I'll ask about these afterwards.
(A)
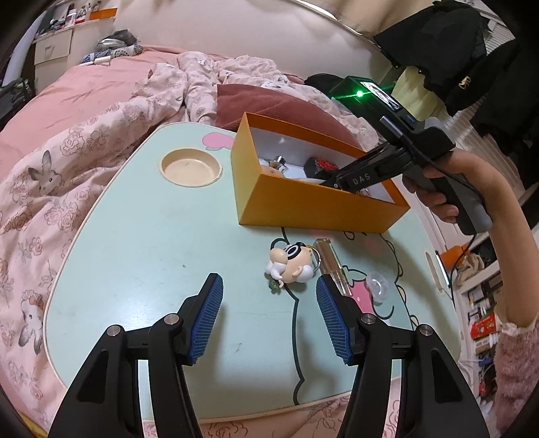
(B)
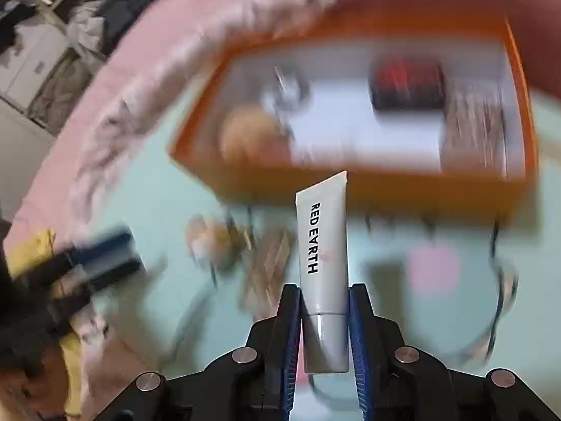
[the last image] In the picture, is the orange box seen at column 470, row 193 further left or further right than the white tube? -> right
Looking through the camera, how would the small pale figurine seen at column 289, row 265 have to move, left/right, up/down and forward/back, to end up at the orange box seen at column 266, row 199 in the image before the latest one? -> left by 1.8 cm, then up by 5.5 cm, then forward by 2.2 cm
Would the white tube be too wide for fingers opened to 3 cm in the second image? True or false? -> false
